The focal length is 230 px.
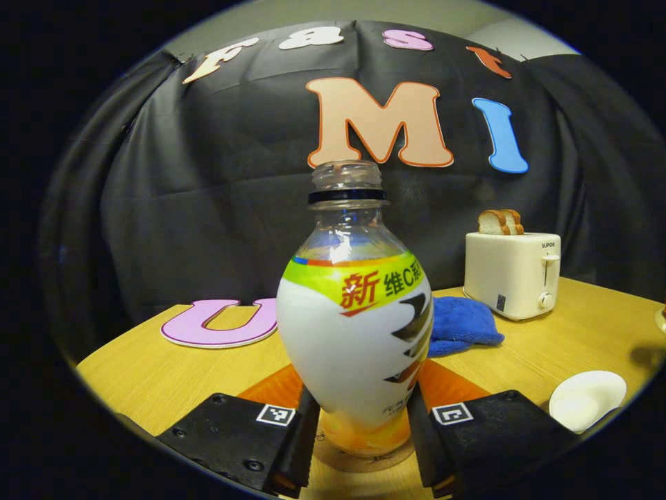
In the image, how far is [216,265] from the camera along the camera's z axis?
54.4cm

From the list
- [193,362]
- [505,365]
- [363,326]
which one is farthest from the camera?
[193,362]

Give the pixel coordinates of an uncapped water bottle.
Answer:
(356,333)

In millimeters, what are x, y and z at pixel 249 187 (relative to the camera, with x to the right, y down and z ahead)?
(-221, -181, 529)

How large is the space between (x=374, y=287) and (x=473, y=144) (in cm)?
68.2

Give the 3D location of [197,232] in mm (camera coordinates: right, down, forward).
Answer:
(-371, -55, 523)

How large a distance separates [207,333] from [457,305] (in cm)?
46.5

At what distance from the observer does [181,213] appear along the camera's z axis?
1.657ft

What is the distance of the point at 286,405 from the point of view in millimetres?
81

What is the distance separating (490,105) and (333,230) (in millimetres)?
827

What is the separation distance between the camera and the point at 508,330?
26.3 cm

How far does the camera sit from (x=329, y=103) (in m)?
0.477

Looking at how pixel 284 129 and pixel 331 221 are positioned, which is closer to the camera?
pixel 331 221

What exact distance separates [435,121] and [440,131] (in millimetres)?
42

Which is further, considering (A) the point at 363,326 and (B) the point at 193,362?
(B) the point at 193,362

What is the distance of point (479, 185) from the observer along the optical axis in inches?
20.29

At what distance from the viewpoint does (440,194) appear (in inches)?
20.98

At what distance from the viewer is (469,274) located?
443 millimetres

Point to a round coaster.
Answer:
(357,462)
